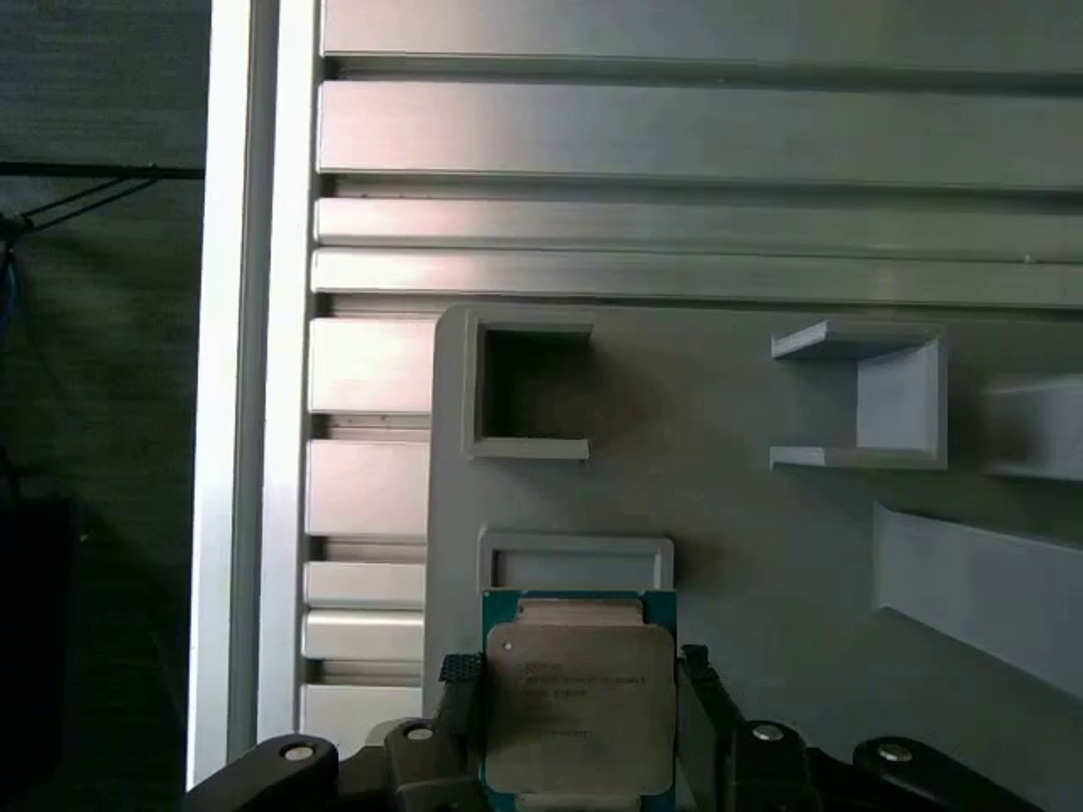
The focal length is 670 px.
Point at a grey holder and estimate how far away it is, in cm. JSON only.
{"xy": [897, 389], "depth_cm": 19.0}
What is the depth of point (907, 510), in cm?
21.2
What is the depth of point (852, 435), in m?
0.212
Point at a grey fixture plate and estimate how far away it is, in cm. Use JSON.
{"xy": [679, 398], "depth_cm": 21.3}
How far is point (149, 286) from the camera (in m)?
1.088
